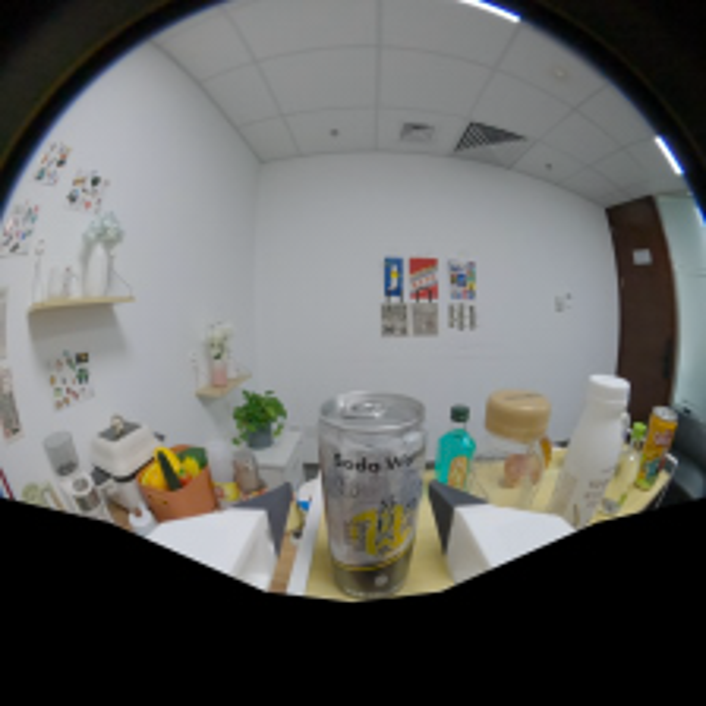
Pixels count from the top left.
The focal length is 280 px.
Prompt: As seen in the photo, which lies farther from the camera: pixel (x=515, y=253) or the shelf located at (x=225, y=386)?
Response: Probably pixel (x=515, y=253).

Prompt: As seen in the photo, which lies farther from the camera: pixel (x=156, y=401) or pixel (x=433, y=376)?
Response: Probably pixel (x=433, y=376).

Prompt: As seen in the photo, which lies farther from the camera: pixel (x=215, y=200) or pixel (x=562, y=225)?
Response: Probably pixel (x=562, y=225).

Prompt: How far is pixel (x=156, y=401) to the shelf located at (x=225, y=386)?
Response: Straight line: 0.43 m.

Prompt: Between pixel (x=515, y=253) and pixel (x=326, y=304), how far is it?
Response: Just about 1.54 m.

